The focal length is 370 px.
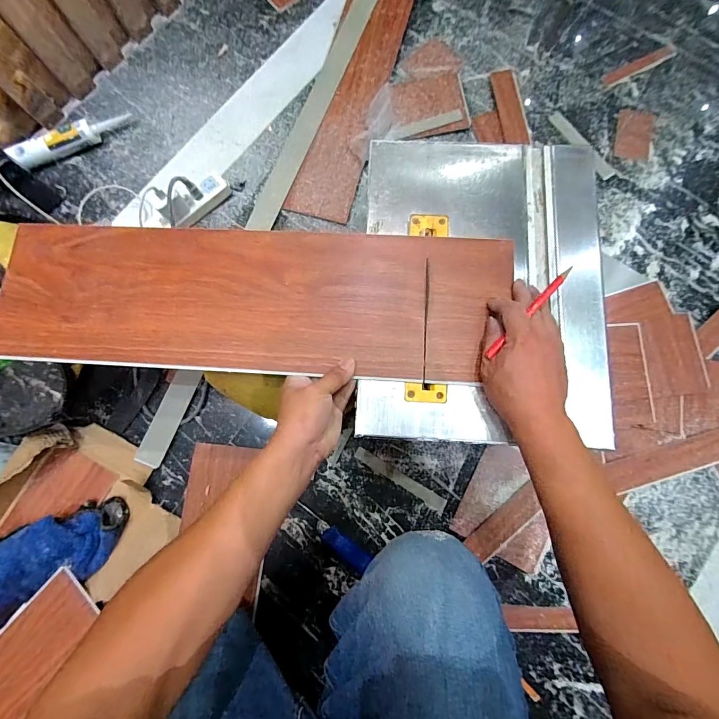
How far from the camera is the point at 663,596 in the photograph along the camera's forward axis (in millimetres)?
297

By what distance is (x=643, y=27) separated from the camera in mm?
898

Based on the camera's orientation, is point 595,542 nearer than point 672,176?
Yes

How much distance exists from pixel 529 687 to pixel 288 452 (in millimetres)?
638

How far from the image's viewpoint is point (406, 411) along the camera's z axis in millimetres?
431

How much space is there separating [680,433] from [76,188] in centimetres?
136.7

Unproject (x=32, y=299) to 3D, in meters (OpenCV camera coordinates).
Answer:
(-0.428, -0.079, 0.482)

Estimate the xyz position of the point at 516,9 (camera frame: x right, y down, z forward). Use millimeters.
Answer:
(390, -870, 916)

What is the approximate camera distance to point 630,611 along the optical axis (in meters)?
0.298

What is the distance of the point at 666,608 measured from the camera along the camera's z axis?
293 mm

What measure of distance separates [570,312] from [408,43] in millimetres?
851

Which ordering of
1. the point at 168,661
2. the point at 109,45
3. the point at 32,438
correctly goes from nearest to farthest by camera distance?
the point at 168,661
the point at 32,438
the point at 109,45

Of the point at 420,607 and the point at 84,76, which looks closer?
the point at 420,607

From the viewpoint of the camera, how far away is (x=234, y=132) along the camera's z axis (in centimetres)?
86.0

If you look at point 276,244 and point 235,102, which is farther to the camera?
point 235,102

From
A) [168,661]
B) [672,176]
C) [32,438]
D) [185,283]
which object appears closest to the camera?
[168,661]

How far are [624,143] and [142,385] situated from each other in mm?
1165

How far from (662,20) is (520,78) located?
0.403m

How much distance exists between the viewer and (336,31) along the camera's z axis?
908 mm

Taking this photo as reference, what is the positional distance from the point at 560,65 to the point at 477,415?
37.41 inches

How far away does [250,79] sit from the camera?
0.897m

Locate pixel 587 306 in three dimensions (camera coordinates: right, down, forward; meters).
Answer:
(0.279, -0.065, 0.450)

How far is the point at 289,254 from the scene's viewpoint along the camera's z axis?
18.67 inches
